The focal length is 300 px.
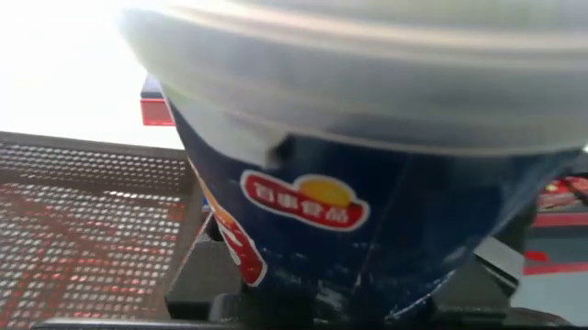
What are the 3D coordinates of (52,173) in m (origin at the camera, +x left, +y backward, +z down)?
(0.356, -0.444, 0.006)

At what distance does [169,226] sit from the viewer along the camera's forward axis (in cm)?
44.4

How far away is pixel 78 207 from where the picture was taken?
0.436 meters

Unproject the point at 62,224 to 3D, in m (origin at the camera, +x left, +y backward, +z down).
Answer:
(0.322, -0.420, 0.076)

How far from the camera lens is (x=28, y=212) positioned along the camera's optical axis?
1.395 ft

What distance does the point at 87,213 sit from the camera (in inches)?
17.08

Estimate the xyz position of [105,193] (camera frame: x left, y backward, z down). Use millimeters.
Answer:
(279, -447, 36)

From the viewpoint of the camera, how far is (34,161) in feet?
1.452

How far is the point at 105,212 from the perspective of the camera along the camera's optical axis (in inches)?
17.25

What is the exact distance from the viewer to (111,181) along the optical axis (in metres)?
0.448

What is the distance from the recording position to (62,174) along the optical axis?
44.4cm

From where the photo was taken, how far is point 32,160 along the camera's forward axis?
0.443 meters
